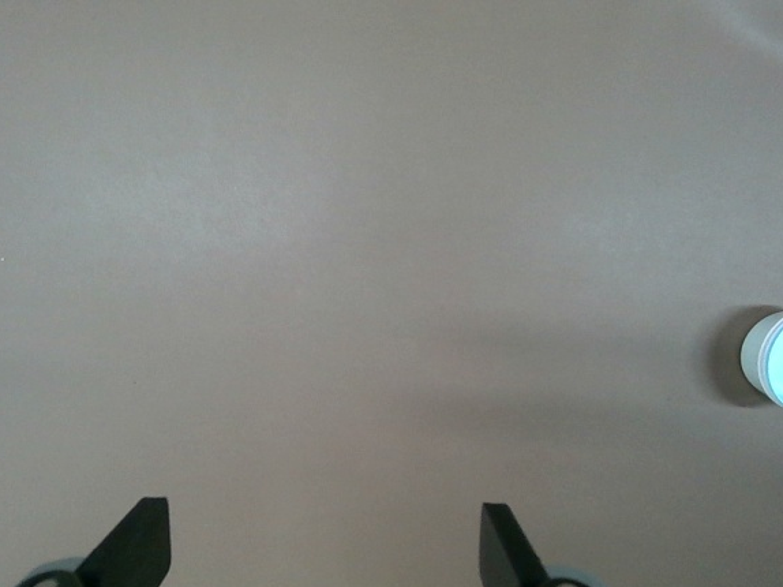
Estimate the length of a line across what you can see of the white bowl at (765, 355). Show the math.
Physical span ≈ 8.7 cm
Edge pixels: (765, 317), (765, 393)
Apparent span = 393 − 317 = 76 px
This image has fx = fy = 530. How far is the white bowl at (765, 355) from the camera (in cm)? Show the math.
Distance from the camera = focal length × physical span ÷ apparent span = 530 × 8.7 ÷ 76 = 60.7 cm
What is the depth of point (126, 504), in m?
0.64
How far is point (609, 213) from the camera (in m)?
0.59
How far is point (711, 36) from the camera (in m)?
0.57
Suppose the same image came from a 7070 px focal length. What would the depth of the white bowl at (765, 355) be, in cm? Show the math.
Distance from the camera = focal length × physical span ÷ apparent span = 7070 × 8.7 ÷ 76 = 809.3 cm
